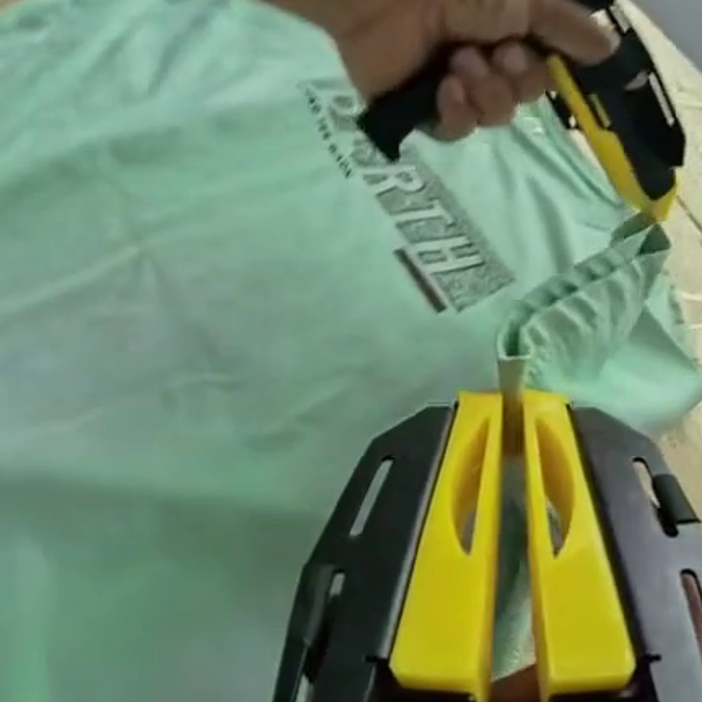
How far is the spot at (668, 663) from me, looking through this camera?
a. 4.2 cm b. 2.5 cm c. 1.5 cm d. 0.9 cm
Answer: a
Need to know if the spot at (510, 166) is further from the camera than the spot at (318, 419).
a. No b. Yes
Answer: b
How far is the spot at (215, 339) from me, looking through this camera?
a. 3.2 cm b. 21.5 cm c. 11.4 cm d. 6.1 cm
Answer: b
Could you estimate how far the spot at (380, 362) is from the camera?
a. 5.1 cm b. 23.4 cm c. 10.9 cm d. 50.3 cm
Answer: b
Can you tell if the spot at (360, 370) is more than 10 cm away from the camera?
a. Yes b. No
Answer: a
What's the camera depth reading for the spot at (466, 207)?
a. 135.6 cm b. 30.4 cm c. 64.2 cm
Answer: b
